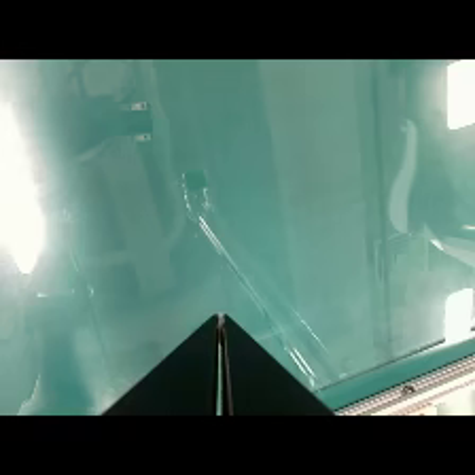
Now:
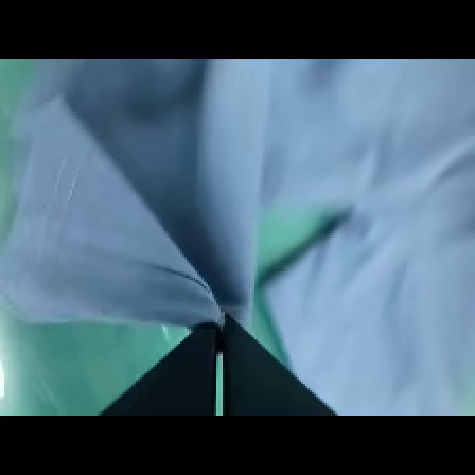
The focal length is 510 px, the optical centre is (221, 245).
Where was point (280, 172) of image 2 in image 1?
out of view
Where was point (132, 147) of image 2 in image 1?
out of view
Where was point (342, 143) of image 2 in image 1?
out of view
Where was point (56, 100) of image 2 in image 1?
out of view
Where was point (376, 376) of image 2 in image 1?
[346, 220]
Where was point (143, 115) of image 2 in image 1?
out of view
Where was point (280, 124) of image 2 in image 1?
out of view
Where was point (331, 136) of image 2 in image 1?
out of view
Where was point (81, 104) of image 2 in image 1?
out of view
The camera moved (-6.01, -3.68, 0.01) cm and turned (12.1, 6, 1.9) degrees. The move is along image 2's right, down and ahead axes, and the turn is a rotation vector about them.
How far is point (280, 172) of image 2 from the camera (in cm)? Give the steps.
Same point in image 1: out of view, so can't triangulate
Depth ~ 30.9 cm
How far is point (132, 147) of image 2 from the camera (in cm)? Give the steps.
Same point in image 1: out of view, so can't triangulate
Depth ~ 27.1 cm
